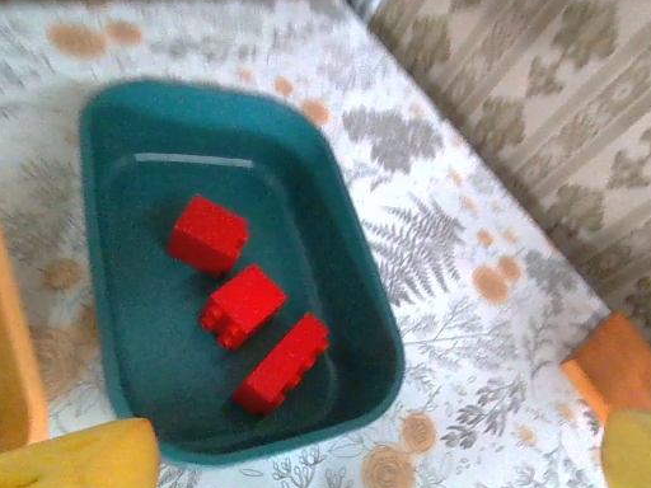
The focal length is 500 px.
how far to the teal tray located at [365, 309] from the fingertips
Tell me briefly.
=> Measured from the fingertips, the teal tray located at [365, 309] is 9 inches away.
